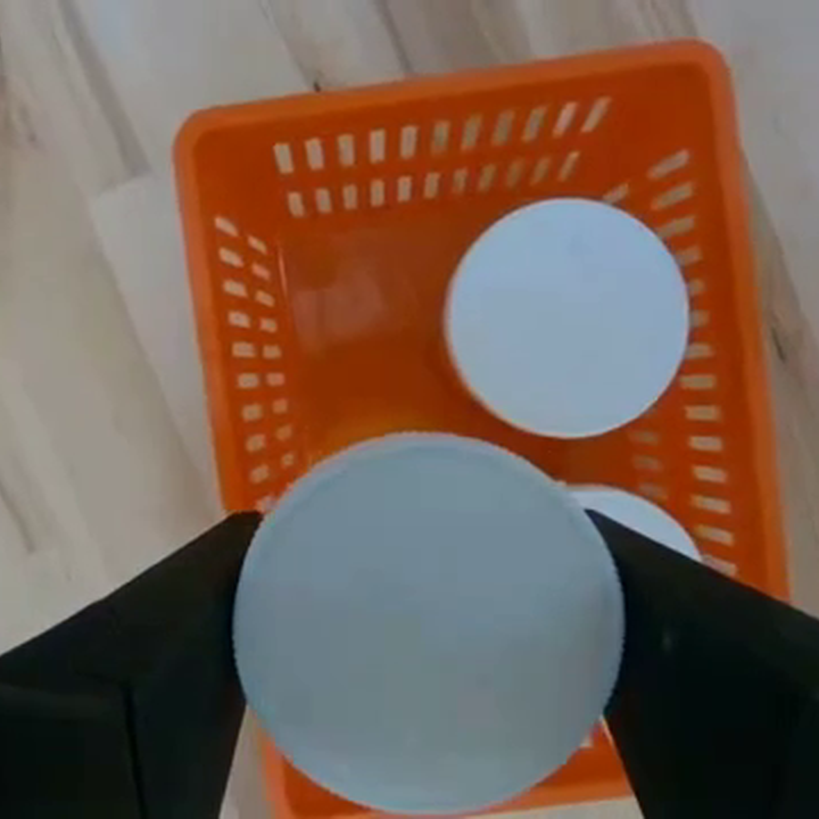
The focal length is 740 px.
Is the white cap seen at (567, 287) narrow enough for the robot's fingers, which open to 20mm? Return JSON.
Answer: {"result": false}
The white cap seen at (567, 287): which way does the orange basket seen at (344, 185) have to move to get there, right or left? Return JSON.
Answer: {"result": "right"}
